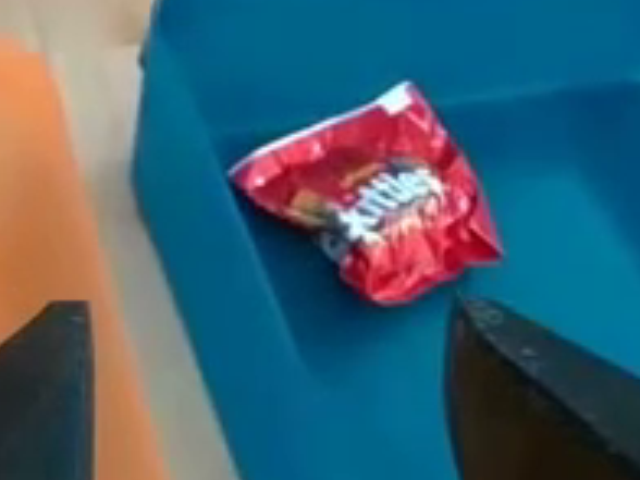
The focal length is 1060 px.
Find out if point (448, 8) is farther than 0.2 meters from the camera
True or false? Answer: true
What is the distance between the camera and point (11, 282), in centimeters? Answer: Around 29.3 centimeters.
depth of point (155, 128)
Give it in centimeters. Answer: I'd estimate 29.6 centimeters.
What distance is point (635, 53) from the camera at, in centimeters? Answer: Its depth is about 42.6 centimeters.
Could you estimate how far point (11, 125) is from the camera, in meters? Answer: 0.271 meters from the camera.
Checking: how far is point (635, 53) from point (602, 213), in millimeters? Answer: About 73 millimeters apart.
